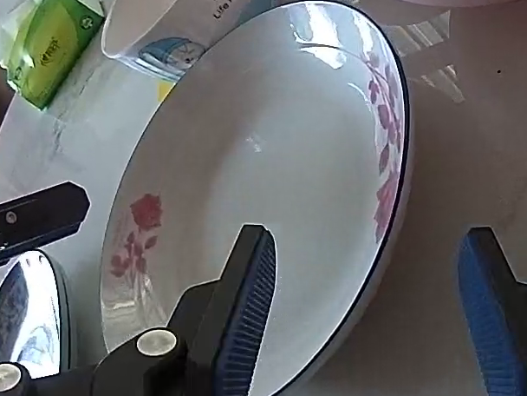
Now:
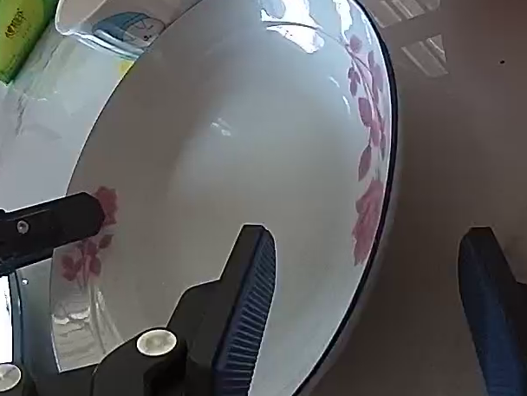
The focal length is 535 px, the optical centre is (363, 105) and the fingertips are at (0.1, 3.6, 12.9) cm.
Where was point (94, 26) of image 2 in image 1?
[141, 50]
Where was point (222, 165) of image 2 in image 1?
[255, 170]
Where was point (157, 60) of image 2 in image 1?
[197, 80]
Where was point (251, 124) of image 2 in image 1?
[283, 132]
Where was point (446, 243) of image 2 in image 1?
[448, 242]
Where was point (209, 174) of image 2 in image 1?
[244, 178]
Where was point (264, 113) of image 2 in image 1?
[294, 121]
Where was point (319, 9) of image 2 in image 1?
[344, 31]
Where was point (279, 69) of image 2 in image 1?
[308, 82]
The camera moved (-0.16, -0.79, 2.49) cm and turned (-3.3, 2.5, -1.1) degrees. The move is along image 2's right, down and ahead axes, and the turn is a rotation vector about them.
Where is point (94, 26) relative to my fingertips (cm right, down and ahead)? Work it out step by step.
Match in image 1: (141, 50)
Lens distortion: too large to triangulate
Estimated depth ~ 20.4 cm
Right of the camera ~ -11.4 cm
Down from the camera ~ -3.3 cm
From the fingertips = (right, down, depth) - fingertips = (-11.4, -3.3, 20.4) - (0.1, 3.6, 12.9) = (-11.5, -6.9, 7.5) cm
If I closed now, would that point be between the fingertips? no
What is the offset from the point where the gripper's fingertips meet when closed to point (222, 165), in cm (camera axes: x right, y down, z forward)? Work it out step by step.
Match in image 1: (255, 170)
Lens distortion: small
With the camera's turn undone = (255, 170) rotated by (3.3, -2.5, 1.1) degrees = (230, 137)
Disparity in y = 137 - 165 = -28 px
Pixels from centre = 137 - 105 = 32 px
Depth = (focal length * move down - pixels from centre * move ahead) / disparity = (535 * (-0.79) - 32 * 2.49) / (-28) = (-422.65 - 79.68) / (-28) = -502.33 / (-28) = 17.9 cm
Right of the camera ~ -4.9 cm
Down from the camera ~ 2.1 cm
From the fingertips = (right, down, depth) - fingertips = (-4.9, 2.1, 17.9) - (0.1, 3.6, 12.9) = (-5.0, -1.5, 5.0) cm
If I closed now, would that point be between the fingertips? no
